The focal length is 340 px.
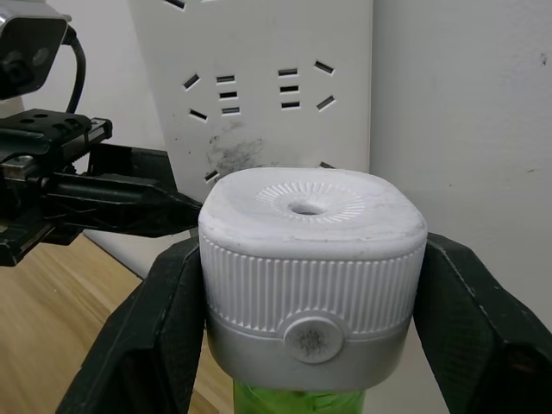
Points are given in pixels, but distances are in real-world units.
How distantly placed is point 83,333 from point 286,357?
0.389 meters

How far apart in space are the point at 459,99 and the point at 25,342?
46.1cm

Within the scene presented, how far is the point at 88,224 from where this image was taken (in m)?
0.149

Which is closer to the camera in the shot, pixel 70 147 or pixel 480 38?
pixel 480 38

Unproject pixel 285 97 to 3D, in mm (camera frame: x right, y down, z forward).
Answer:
(3, -43, 128)

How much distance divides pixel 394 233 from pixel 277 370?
0.040m

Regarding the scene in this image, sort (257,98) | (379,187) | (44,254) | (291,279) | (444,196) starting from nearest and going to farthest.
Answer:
(291,279) → (379,187) → (257,98) → (444,196) → (44,254)

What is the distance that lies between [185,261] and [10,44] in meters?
0.124

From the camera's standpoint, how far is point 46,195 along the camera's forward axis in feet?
0.461

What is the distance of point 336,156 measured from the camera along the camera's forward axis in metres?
0.139

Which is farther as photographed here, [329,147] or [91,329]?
[91,329]

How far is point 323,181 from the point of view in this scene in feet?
0.356

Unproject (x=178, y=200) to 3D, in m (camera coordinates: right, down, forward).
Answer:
(-0.042, -0.004, 0.145)

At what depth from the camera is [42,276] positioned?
45.4 cm

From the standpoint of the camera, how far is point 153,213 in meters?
0.147

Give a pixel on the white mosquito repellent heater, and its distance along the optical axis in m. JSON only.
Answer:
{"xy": [310, 234], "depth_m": 0.070}

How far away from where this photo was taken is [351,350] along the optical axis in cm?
7.5

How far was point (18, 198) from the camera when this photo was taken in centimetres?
13.8
